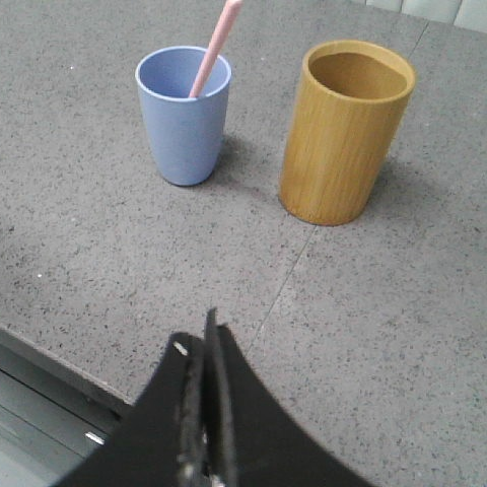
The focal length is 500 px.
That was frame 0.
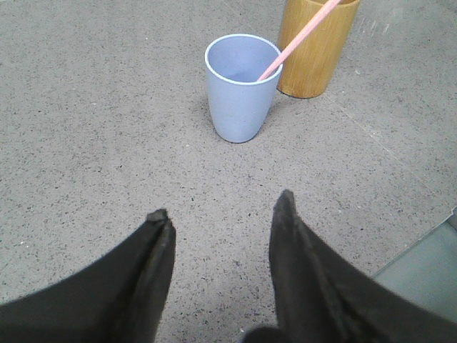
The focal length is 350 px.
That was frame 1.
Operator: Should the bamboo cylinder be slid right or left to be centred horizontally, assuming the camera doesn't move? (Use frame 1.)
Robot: left
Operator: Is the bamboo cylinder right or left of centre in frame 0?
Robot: right
